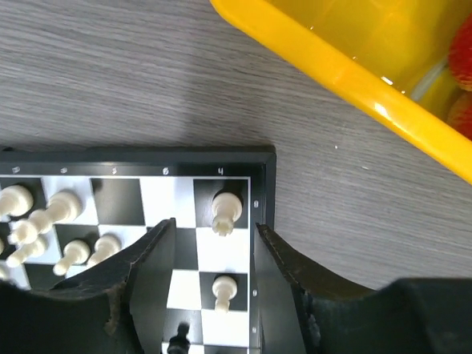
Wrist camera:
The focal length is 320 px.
In standard image coordinates, is the x value of the board at column 130, row 190 less than half the image width? yes
Were the white pawn at column 76, row 251 dragged directly toward the gripper, would it drift right or left in this view? right
Viewed in portrait after an anticlockwise quarter-turn, does the white pawn at column 76, row 251 lie toward the bottom or top? bottom
